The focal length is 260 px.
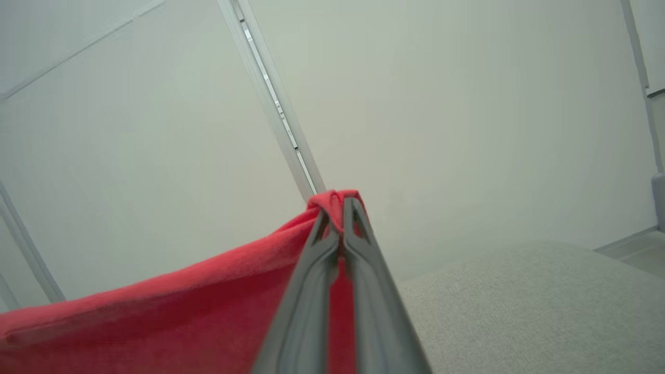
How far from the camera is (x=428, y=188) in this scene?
0.76 m

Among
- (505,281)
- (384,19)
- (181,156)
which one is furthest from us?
(181,156)

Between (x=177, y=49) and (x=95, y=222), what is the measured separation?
0.63m

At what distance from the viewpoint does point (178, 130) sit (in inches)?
30.34

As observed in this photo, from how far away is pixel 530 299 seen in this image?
0.34 m

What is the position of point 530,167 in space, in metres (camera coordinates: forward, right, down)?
(0.727, 0.573, -0.055)

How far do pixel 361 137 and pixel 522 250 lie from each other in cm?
47.0

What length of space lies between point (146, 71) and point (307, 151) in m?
0.54

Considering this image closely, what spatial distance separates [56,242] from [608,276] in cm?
143.7

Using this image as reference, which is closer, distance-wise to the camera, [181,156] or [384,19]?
[384,19]

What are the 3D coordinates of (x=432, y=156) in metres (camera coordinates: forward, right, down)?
(0.746, 0.294, -0.088)

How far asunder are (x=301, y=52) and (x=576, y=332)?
0.79 metres

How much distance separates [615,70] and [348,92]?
2.449 ft

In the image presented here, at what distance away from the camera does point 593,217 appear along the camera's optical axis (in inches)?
28.89

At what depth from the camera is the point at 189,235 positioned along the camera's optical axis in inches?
32.40

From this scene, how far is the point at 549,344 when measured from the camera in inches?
10.51

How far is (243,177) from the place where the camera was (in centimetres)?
78.5

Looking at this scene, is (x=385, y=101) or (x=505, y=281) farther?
(x=385, y=101)

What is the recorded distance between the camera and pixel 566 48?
670mm

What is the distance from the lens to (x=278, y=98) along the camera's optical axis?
0.74m

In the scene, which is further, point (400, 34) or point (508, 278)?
point (400, 34)

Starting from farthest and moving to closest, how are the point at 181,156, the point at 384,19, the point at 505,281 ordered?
the point at 181,156 → the point at 384,19 → the point at 505,281

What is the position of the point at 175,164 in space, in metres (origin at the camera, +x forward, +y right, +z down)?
(0.788, -0.487, -0.068)
